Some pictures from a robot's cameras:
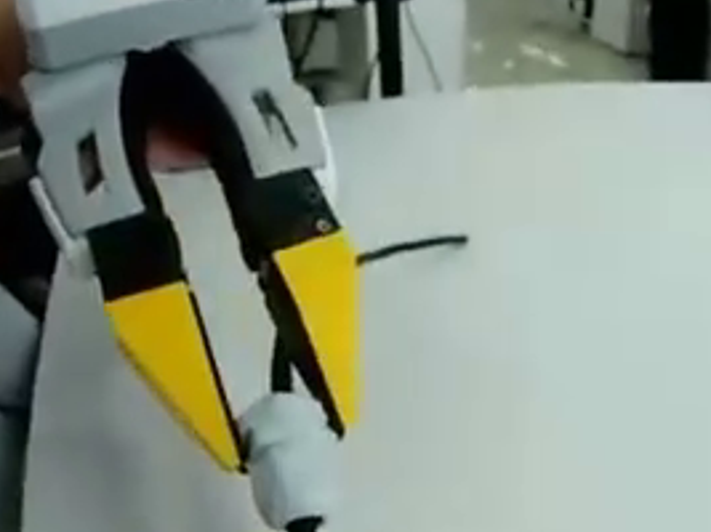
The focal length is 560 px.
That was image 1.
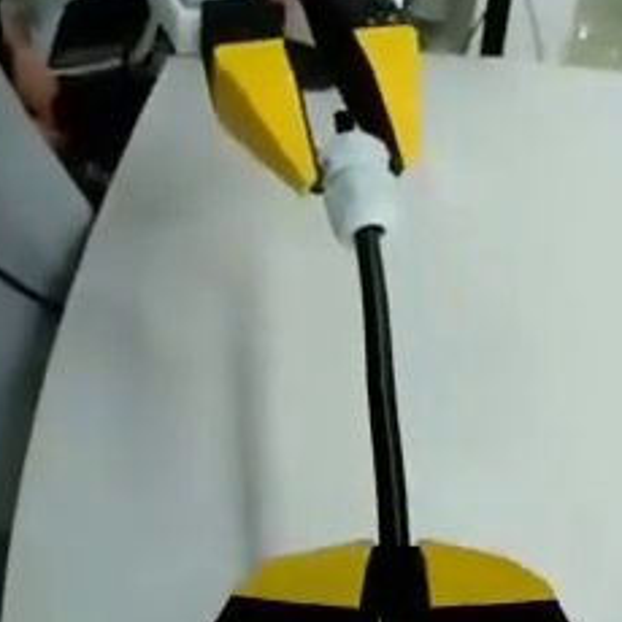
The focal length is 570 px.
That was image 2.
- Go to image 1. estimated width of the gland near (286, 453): 0.9 inches.
